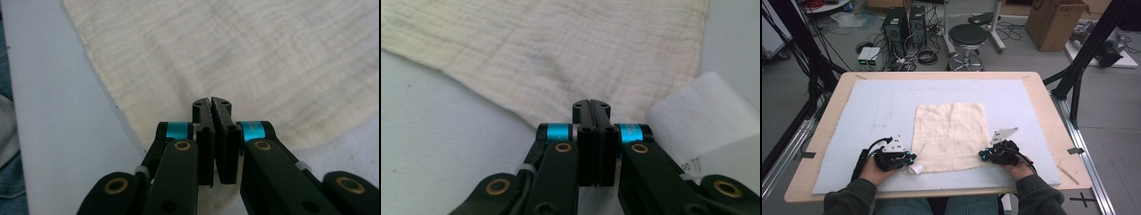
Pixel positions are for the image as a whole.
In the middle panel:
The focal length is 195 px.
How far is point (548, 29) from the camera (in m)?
0.157
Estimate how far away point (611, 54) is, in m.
0.145
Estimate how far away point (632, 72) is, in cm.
13.7
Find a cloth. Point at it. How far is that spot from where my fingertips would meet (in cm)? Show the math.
Where the fingertips would meet: pixel (587, 120), depth: about 11.4 cm
Cloth: pixel (560, 54), depth: about 14.4 cm
Ahead = object depth - fingertip depth = 14.4 - 11.4 = 3.0 cm
Right of the fingertips: about -1.7 cm
Down from the fingertips: about -4.7 cm
Distance = sqrt(ahead^2 + right^2 + down^2) = sqrt(3.0^2 + (-1.7)^2 + (-4.7)^2) = 5.8 cm
